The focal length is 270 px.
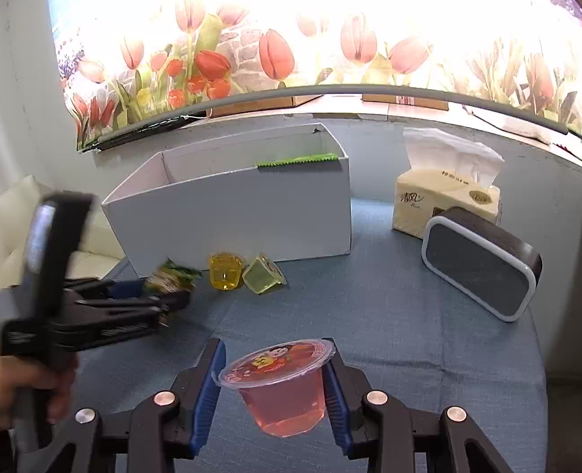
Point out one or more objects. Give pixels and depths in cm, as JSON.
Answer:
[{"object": "tissue pack", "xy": [447, 195], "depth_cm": 28.0}, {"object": "open white box", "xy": [238, 209], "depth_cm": 28.5}, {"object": "pink jelly cup", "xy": [282, 391], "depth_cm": 9.1}, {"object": "dark speaker", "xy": [482, 267], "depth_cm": 22.2}, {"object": "blue-clothed bench", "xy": [429, 324], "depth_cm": 22.6}, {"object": "yellow jelly cup", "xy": [224, 271], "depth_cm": 28.6}]

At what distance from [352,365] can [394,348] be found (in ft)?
0.14

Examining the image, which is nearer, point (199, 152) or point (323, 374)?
point (323, 374)

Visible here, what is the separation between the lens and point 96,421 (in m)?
0.05

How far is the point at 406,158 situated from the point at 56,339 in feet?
1.78

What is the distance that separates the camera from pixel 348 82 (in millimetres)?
395

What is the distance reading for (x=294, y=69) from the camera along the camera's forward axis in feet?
1.35

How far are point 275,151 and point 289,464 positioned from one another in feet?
1.41

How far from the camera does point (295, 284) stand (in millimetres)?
292

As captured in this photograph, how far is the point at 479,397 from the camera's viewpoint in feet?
0.51

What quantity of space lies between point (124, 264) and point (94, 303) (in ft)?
0.79

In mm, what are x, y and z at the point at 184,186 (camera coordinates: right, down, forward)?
(-109, -54, 266)

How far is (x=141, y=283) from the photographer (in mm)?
250

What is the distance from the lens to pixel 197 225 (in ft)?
0.96

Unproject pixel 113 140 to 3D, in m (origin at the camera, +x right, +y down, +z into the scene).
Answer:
(-0.499, -0.300, 0.639)

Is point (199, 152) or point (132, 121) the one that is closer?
point (199, 152)

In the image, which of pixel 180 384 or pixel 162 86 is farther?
pixel 162 86

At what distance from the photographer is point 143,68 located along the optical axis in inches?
18.92
